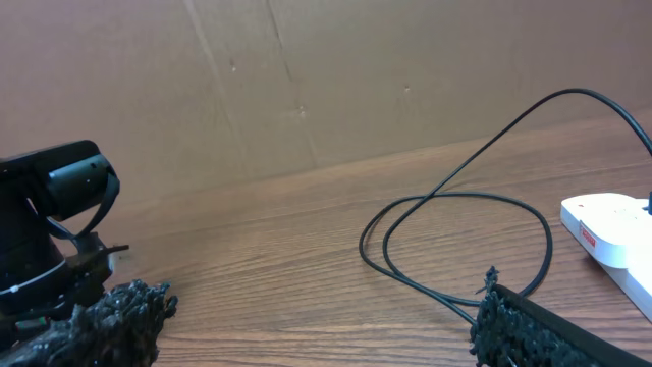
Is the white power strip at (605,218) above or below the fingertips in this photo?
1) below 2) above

2)

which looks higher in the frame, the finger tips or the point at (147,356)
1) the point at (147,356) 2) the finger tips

2)

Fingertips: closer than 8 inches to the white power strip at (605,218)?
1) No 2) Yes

1)

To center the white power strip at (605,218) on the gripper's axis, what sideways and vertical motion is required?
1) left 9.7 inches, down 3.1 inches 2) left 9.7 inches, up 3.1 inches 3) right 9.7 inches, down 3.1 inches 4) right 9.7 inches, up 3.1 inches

3)

